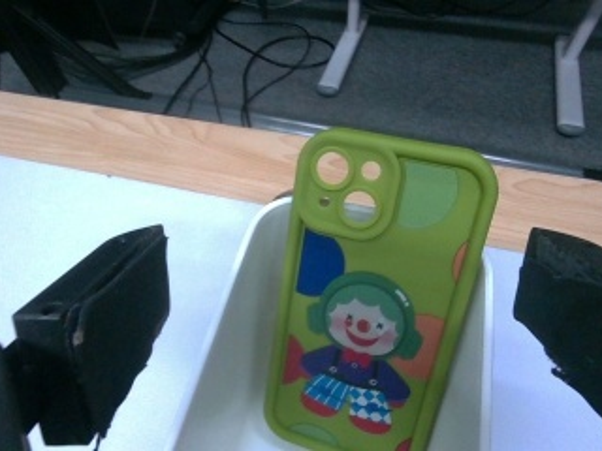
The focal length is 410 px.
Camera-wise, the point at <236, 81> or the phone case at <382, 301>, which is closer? phone case at <382, 301>
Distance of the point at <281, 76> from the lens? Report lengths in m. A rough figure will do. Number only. 1.5
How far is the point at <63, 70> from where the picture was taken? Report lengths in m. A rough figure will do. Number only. 1.4
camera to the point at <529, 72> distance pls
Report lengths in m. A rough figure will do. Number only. 1.4
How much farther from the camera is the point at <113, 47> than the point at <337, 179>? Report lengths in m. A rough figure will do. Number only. 1.2
